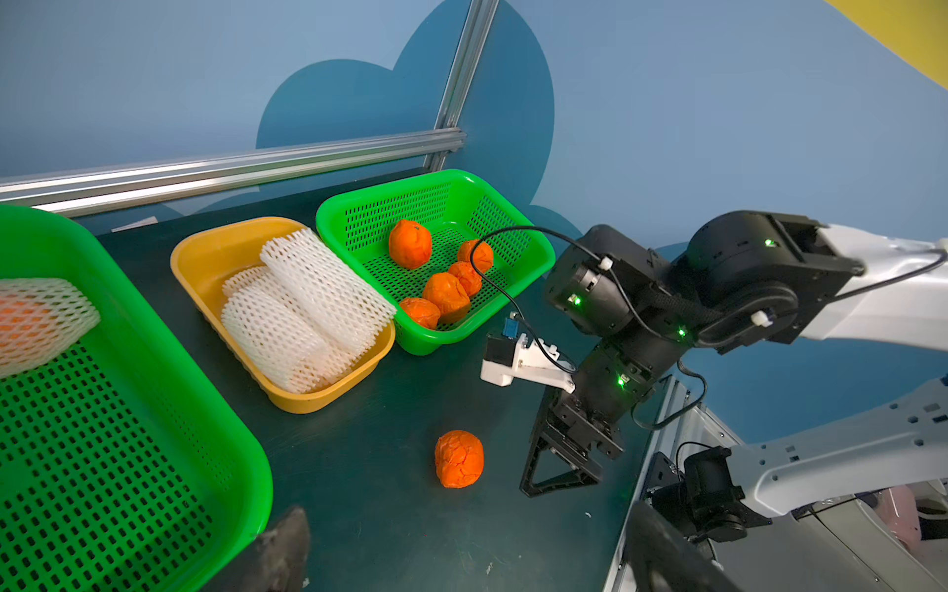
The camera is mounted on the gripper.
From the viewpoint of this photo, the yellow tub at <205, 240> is 38 cm away.
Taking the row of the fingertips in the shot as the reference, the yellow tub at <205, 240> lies above it.
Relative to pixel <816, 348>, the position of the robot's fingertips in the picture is lower.
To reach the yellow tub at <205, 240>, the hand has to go left.
